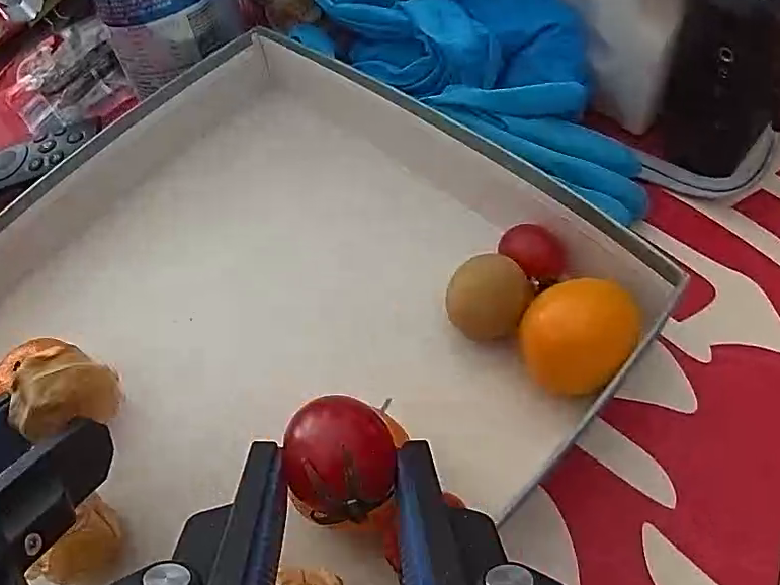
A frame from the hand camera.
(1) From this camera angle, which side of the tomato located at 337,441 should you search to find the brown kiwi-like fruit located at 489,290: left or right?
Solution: right
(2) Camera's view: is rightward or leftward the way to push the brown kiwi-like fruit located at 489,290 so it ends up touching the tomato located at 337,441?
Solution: leftward
